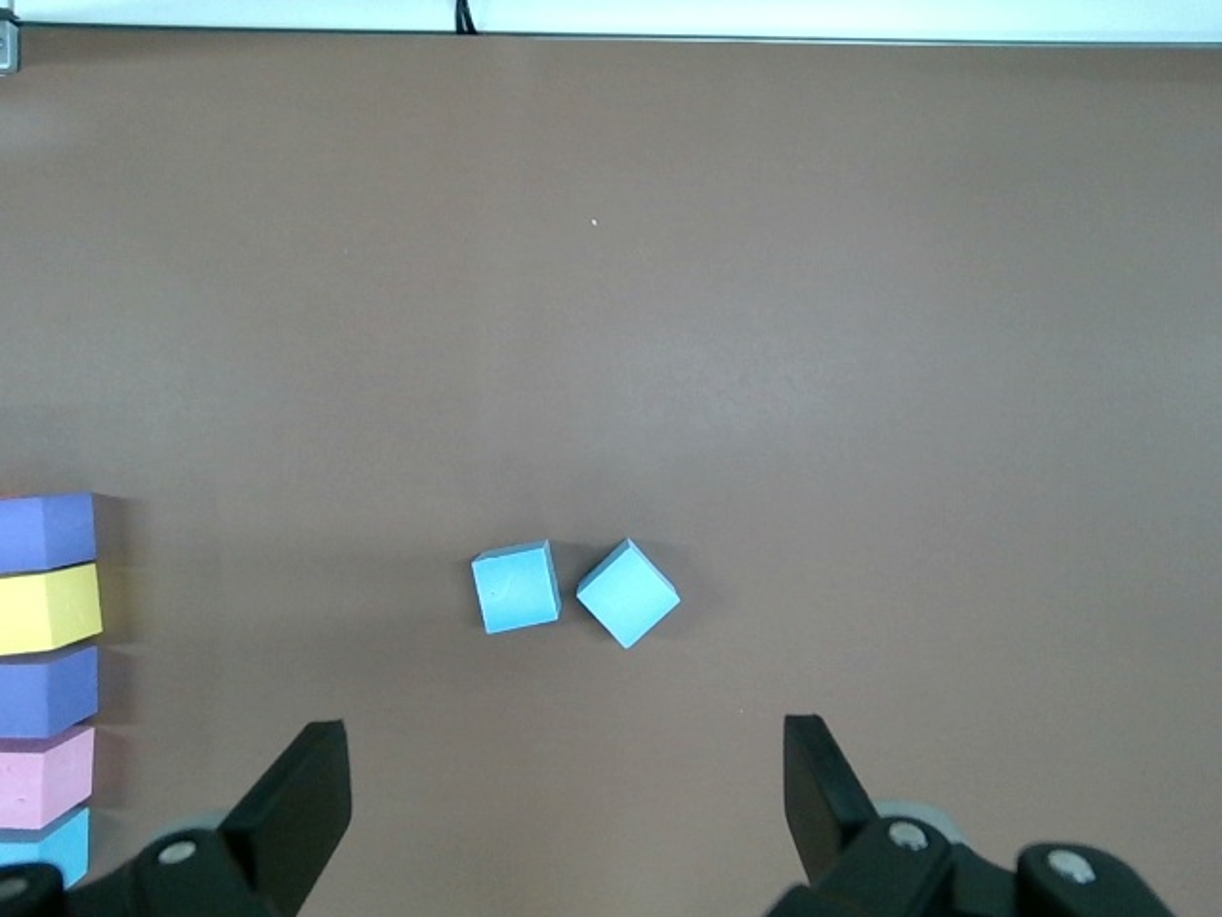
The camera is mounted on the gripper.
**Looking at the picture, would you say the blue block at (625, 591) is left or right of the pink block at (44, 772)?**
right

**Compared to the blue block at (625, 591), does the yellow block at (48, 610) lie to the left or the right in this wrist-camera image?**
left

**Is the blue block at (625, 591) less wide than 20 cm? True or false?**
true

**Considering only horizontal position, should the purple block at (44, 530) be moved right or left to be centred in the frame?**
right

**Image-space vertical direction needed to move the pink block at (44, 772) onto the purple block at (44, 530): up or down?**
up

